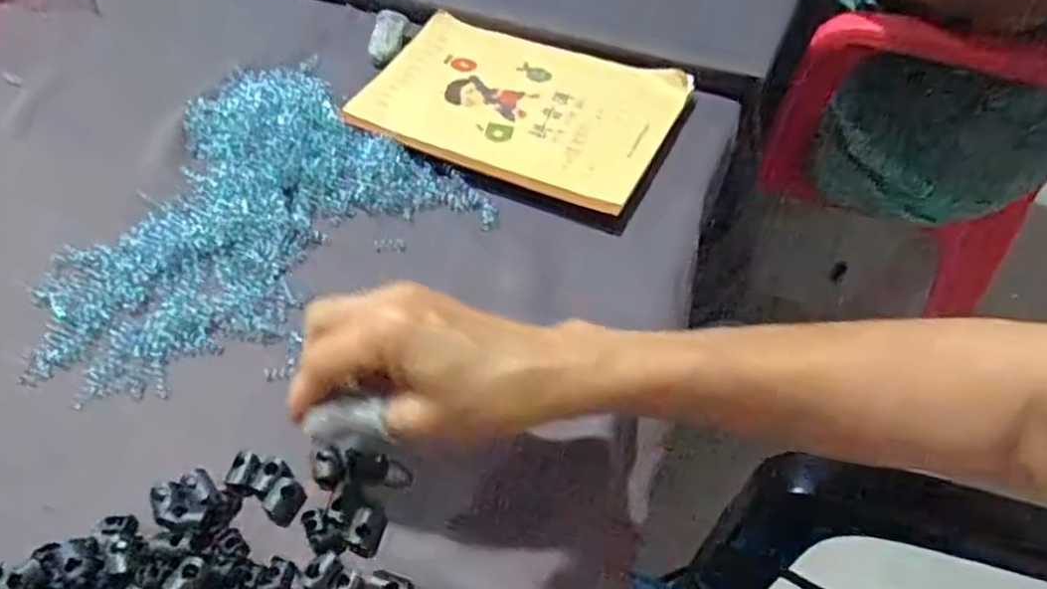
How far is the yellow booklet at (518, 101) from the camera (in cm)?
52.9
